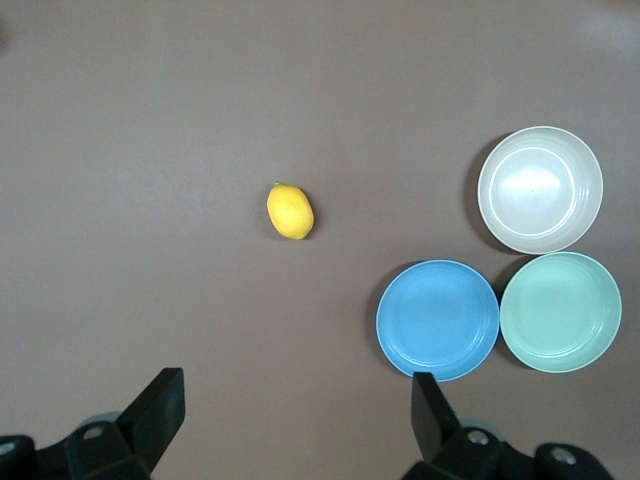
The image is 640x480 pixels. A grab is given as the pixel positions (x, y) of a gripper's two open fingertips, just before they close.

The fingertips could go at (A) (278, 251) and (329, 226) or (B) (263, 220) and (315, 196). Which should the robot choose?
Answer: B

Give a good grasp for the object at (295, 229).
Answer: [[267, 223], [313, 198]]

